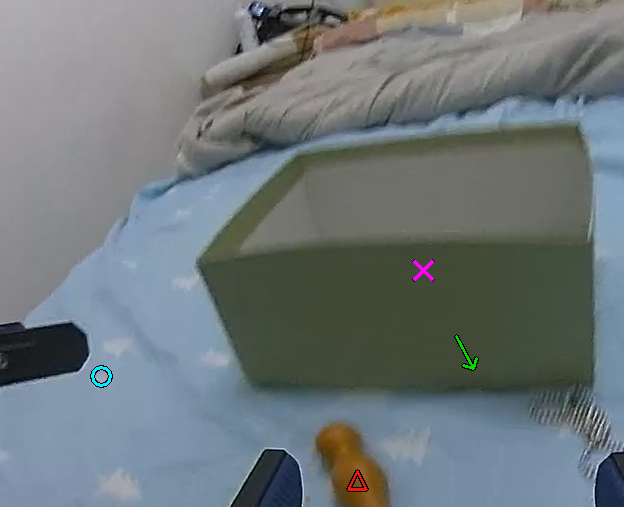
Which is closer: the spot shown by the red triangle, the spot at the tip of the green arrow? spot shown by the red triangle
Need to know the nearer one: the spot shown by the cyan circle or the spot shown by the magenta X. spot shown by the magenta X
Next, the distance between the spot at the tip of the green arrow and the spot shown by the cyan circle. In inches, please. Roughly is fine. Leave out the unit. 13
